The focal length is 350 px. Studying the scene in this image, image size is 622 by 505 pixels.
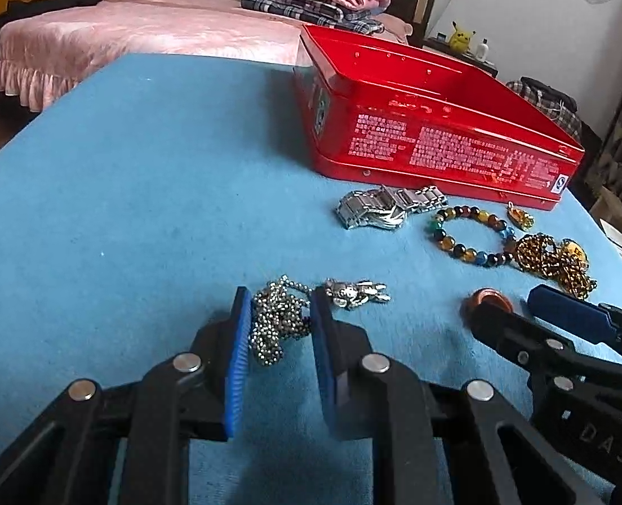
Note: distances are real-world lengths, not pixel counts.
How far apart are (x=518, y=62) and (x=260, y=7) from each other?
5.722ft

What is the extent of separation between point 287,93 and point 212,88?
76 mm

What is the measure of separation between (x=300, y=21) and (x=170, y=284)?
1384 millimetres

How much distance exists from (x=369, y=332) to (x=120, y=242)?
120 mm

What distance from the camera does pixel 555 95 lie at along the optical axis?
162.0 centimetres

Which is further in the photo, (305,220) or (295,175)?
(295,175)

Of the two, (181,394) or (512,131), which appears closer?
(181,394)

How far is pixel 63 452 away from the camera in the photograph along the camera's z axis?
0.045 metres

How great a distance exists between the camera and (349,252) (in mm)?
175

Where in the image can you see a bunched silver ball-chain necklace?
[276,325]

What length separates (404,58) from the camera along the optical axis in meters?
0.368

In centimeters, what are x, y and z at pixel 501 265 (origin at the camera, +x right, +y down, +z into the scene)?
(12.0, 1.1, 19.5)

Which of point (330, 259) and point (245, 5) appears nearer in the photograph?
point (330, 259)

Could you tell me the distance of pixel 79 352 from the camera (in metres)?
0.103

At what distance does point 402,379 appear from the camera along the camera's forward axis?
75 millimetres

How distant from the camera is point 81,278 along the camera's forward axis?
0.411ft

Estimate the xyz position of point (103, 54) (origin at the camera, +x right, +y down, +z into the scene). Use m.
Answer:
(-0.481, -0.454, 0.604)

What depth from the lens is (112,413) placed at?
62 millimetres
